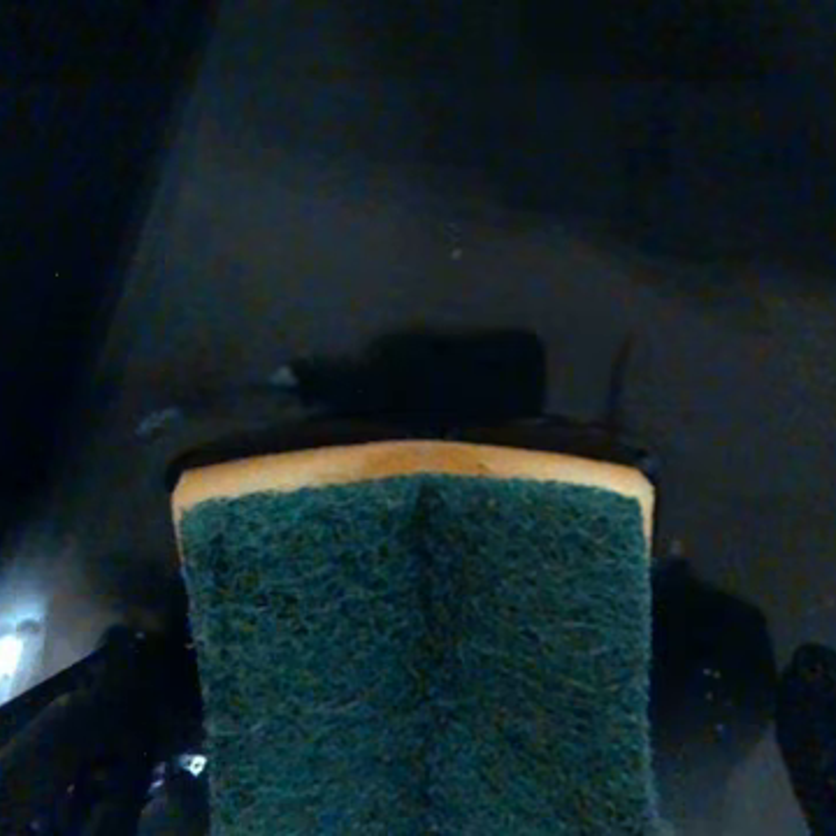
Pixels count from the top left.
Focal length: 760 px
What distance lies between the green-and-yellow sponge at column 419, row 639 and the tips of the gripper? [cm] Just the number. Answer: 1.7
